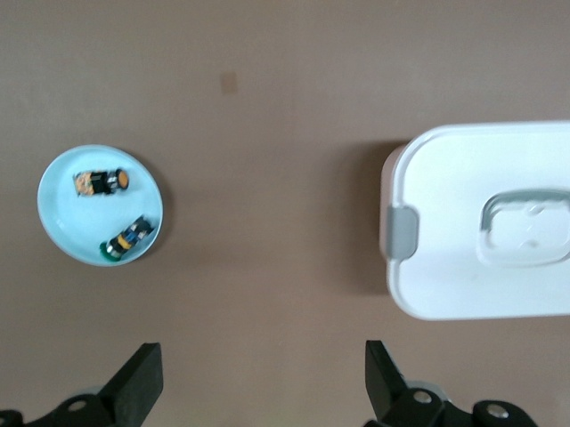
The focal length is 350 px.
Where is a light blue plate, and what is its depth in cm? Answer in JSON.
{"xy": [77, 222], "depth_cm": 54.4}
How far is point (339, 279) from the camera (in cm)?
57.8
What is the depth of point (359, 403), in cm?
63.8
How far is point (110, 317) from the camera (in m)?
0.584
